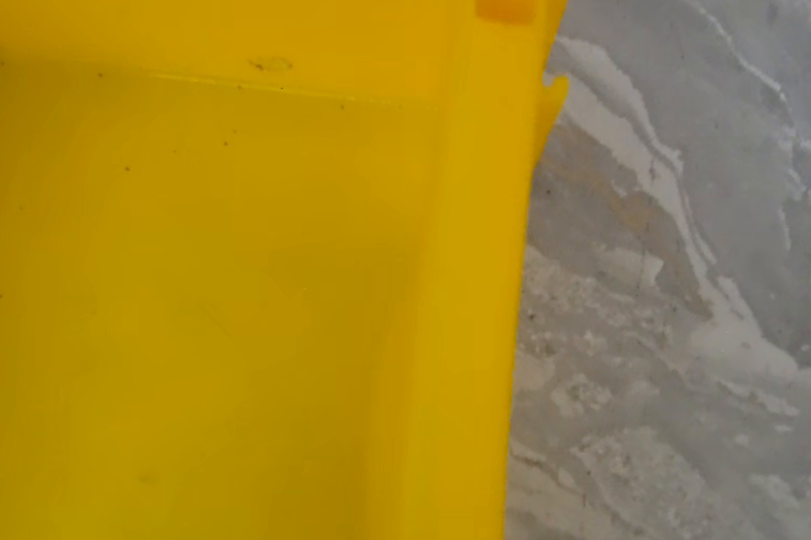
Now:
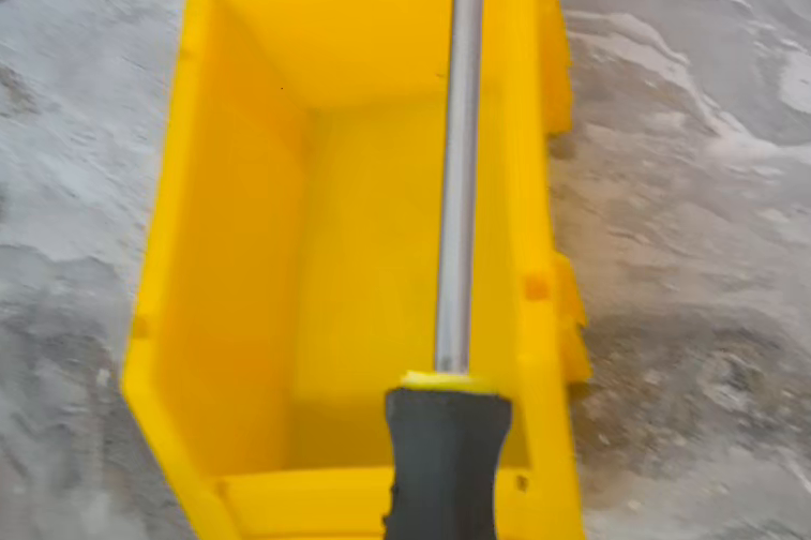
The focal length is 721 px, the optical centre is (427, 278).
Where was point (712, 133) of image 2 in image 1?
[703, 311]
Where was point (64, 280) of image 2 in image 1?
out of view
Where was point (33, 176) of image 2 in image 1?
out of view
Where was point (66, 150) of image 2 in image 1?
out of view
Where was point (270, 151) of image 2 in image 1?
out of view
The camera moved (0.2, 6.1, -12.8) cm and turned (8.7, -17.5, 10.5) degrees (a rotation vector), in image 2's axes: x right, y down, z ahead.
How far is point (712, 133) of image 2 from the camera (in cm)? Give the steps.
In image 1: (703, 311)
Lens distortion: small
With the camera's turn undone = (703, 311) rotated by (-8.7, 17.5, -10.5) degrees = (1019, 355)
Disparity in x = 1019 - 712 = 307 px
Pixels from centre = 1019 - 427 = 592 px
Depth = (focal length × move right - pixels from centre × move ahead) / disparity = (721 × 0.2 - 592 × (-12.8)) / 307 = (144.2 - (-7577.6)) / 307 = 7721.8 / 307 = 25.2 cm
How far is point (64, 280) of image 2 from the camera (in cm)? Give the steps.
In image 1: out of view, so can't triangulate
Depth by eye ≈ 32.8 cm
